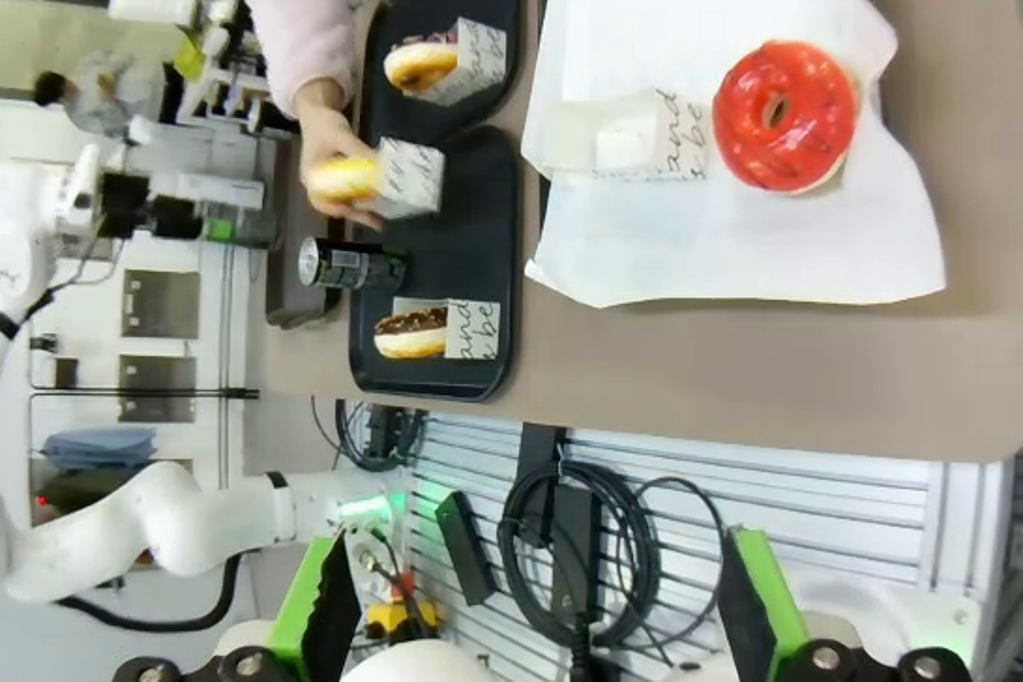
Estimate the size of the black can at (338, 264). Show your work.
Physical span ≈ 12.4 cm
Endpoints: (298, 260), (406, 272)
Span in the image = √((406 - 298)² + (272 - 260)²) = 109 px
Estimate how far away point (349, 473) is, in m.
1.09
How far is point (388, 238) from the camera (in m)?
0.80
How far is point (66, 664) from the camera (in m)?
3.33
